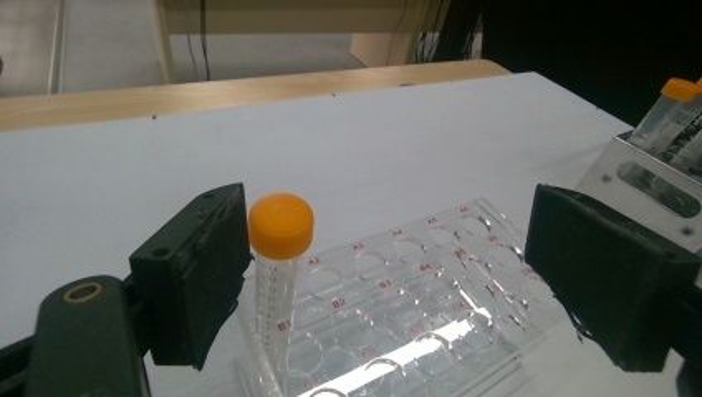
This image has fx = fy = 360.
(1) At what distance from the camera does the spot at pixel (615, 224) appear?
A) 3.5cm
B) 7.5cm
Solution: B
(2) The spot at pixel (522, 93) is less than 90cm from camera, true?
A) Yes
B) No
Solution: A
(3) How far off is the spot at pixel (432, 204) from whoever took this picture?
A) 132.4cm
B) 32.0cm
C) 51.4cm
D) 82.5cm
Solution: B
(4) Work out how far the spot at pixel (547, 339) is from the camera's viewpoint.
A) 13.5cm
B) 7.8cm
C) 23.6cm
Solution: C
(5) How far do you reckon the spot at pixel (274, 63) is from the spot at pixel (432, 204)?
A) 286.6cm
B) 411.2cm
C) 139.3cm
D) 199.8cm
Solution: D
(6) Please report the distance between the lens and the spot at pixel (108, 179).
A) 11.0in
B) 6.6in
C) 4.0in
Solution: A
